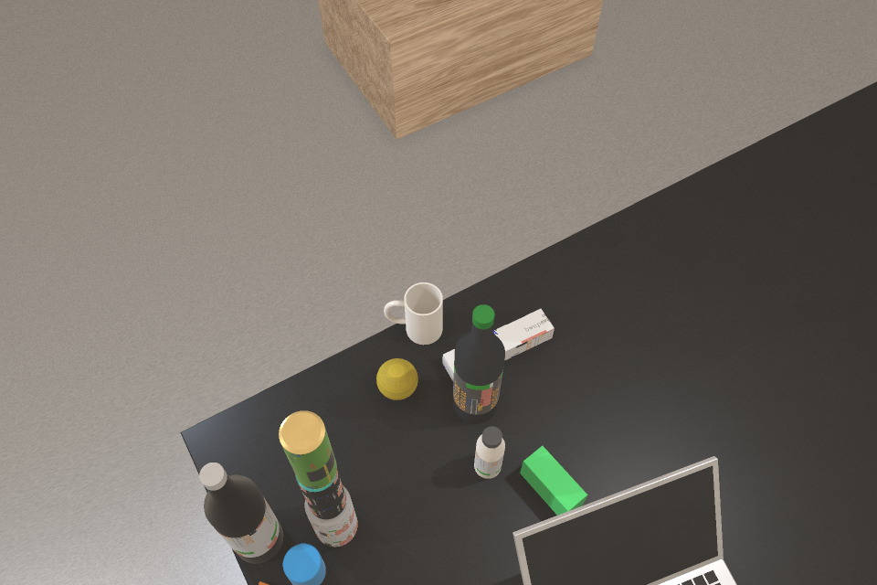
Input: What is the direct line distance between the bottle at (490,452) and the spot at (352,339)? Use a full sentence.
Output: The spot at (352,339) lies at a distance from the bottle at (490,452) of about 3.8 ft.
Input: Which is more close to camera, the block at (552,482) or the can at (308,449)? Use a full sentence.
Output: Depth-wise, of the block at (552,482) and the can at (308,449), the nearer is the can.
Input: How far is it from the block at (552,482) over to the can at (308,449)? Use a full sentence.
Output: Between the block at (552,482) and the can at (308,449), the distance is 1.5 ft.
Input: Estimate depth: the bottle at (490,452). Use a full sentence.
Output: Looking through the camera, the bottle at (490,452) is about 3.9 ft away.
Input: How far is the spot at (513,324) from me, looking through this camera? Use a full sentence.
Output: The spot at (513,324) has a depth from the camera of 4.6 ft.
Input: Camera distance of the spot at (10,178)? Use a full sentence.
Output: In camera coordinates, the spot at (10,178) has a depth of 8.6 ft.
